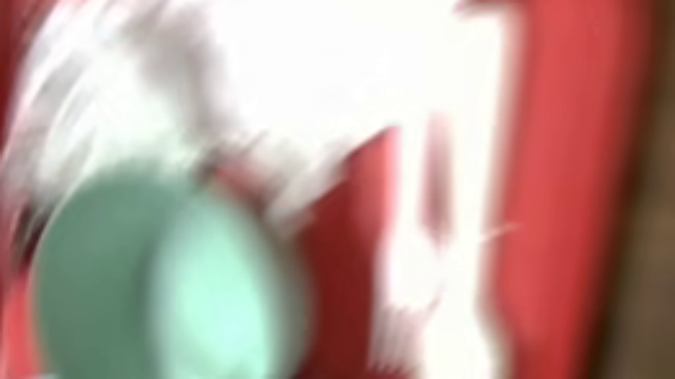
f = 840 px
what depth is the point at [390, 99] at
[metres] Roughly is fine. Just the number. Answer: 0.31
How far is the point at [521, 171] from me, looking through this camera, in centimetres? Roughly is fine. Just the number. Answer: 30
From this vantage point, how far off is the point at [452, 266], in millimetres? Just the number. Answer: 305
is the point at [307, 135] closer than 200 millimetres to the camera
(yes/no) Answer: no
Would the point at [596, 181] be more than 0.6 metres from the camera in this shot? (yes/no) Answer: no
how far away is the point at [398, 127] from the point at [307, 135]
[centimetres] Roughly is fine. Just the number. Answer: 4
